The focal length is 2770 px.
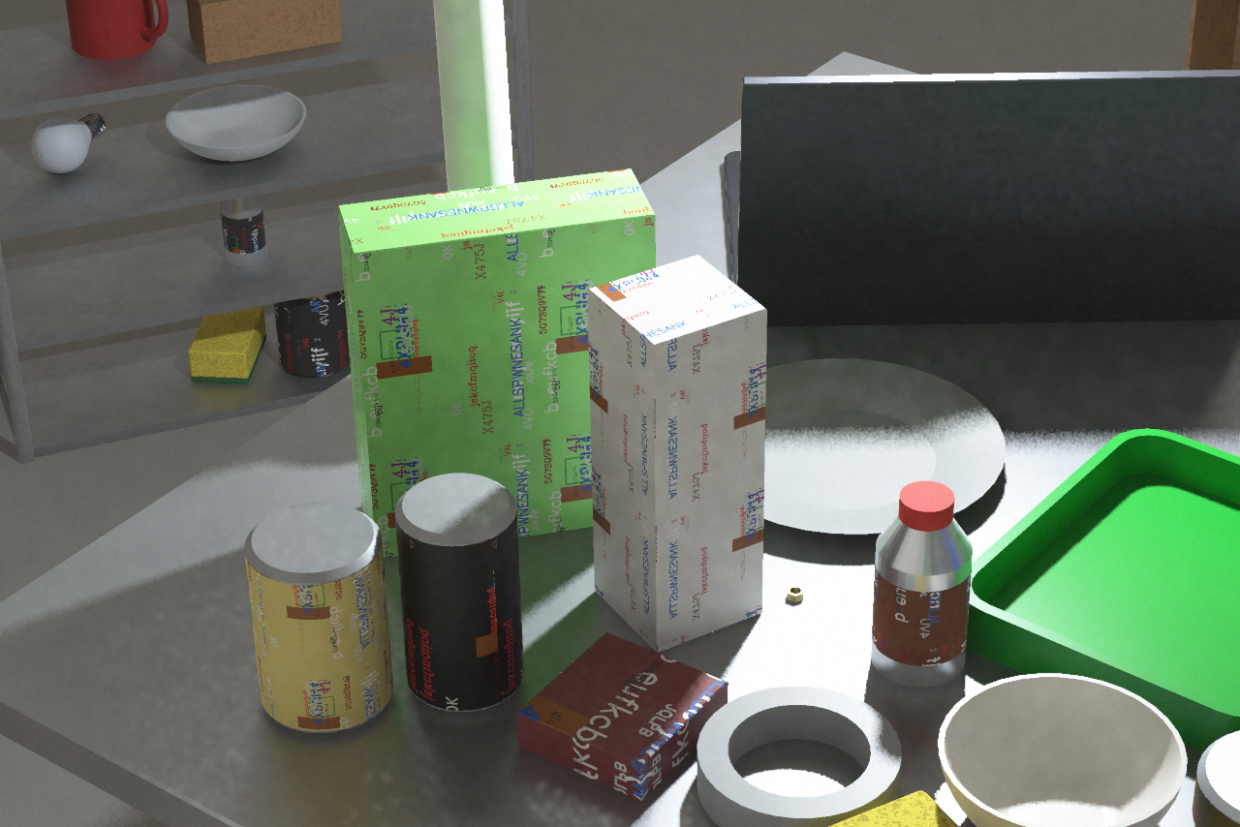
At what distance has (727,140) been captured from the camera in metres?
2.108

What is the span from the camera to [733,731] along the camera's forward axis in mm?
1486

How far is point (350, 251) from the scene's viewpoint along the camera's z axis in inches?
61.33

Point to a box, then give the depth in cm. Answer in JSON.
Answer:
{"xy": [677, 449], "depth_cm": 151.3}

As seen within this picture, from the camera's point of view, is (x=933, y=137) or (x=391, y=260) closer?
(x=391, y=260)

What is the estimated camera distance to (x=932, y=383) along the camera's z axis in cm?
178.9

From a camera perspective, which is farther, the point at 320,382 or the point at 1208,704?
the point at 320,382

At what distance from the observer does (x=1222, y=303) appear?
1.866 m

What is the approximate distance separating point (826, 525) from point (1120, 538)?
0.177 metres

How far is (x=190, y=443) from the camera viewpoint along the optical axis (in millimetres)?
2977

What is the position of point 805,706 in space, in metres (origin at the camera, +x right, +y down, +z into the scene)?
(0.101, 0.159, 1.503)

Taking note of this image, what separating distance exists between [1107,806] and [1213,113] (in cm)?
49.3

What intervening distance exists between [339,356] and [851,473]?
4.624 feet

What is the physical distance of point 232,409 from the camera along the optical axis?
118.55 inches

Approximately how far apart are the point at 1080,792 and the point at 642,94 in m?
2.287

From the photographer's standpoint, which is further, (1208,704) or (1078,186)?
(1078,186)

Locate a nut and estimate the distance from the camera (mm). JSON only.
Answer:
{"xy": [795, 594], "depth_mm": 1618}

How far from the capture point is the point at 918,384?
179.0 cm

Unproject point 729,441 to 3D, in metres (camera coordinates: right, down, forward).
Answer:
(0.061, 0.015, 1.531)
